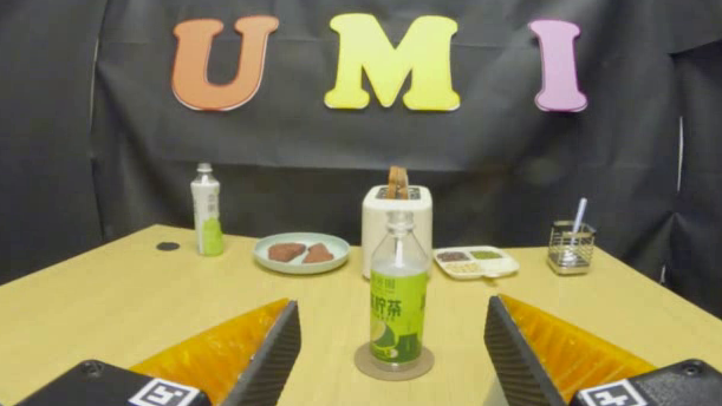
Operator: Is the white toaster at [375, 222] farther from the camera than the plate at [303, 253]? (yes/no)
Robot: no
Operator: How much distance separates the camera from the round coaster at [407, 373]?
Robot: approximately 38.2 cm
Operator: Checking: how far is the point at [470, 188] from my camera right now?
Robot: approximately 94.3 cm
